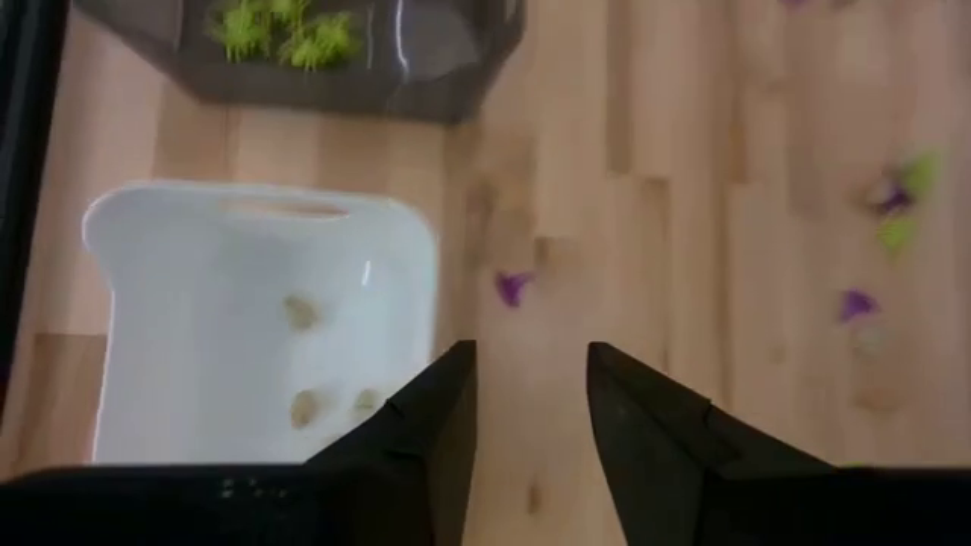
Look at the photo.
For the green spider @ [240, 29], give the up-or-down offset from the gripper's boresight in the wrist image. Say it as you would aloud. Nine centimetres up
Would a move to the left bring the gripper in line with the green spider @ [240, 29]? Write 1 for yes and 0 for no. 1
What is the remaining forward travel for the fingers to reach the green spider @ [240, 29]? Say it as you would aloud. Twenty-one centimetres
